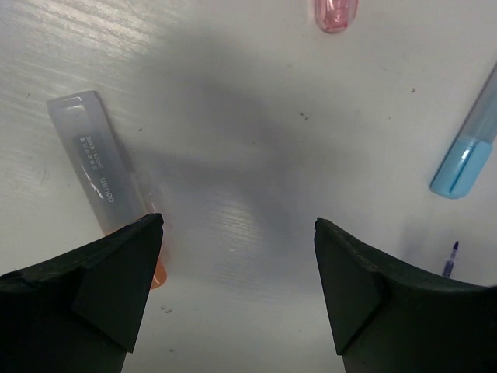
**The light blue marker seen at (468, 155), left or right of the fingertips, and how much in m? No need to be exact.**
0.16 metres to the right

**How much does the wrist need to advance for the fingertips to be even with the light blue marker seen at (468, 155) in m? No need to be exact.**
0.07 metres

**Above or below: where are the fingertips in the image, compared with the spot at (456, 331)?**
above

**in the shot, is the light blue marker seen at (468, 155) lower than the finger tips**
no

